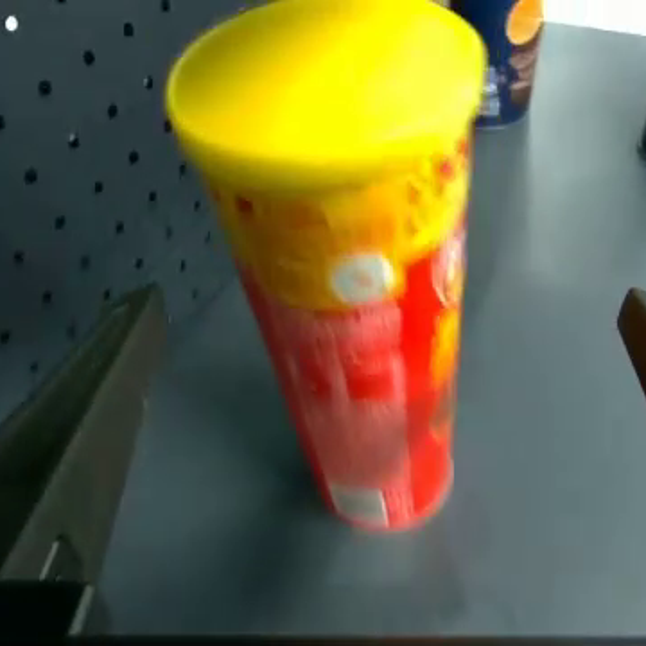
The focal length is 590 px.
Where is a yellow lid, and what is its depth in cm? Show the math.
Pixel: (323, 88)
Edge pixels: (165, 93), (480, 93)
Size in pixels = 480 - 165 = 315 px
Actual size ≈ 6.9 cm
Depth = focal length · actual size / size in pixels = 590 · 6.9 / 315 = 12.9 cm
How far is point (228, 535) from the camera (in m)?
0.283
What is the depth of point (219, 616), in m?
0.260
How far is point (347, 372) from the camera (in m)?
0.177
